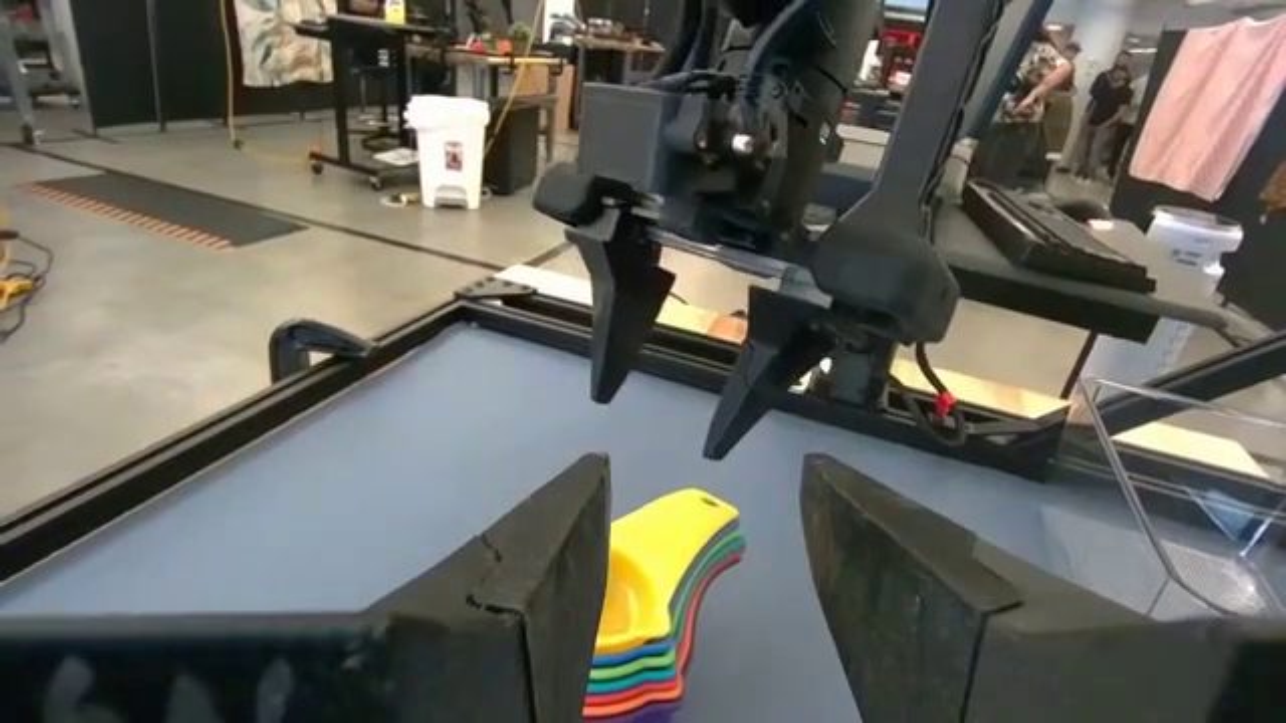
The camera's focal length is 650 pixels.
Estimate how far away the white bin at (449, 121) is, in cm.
366.5
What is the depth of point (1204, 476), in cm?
49.6
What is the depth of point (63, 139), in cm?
426.7
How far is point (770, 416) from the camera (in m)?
0.532
